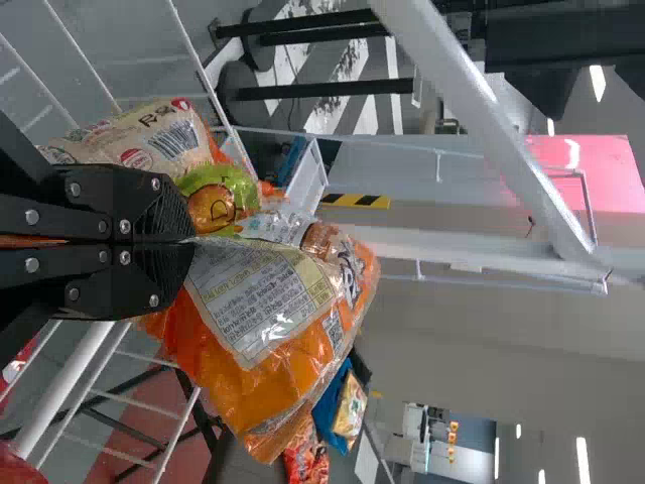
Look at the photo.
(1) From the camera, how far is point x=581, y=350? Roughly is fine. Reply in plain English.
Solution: Looking through the camera, point x=581, y=350 is about 1.2 m away.
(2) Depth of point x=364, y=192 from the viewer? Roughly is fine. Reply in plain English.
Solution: In camera coordinates, point x=364, y=192 has a depth of 2.0 m.
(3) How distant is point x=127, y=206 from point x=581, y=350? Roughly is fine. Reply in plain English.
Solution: The estimated distance from point x=127, y=206 to point x=581, y=350 is 1.5 m.
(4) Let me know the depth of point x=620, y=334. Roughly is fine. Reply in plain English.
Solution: Along the camera's viewing axis, point x=620, y=334 is 1.2 m out.
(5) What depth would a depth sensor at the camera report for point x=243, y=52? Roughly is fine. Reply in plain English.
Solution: Point x=243, y=52 sits 2.1 m from the camera.
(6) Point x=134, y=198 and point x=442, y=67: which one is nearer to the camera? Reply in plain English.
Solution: Between point x=134, y=198 and point x=442, y=67, the lens is nearest to point x=134, y=198.
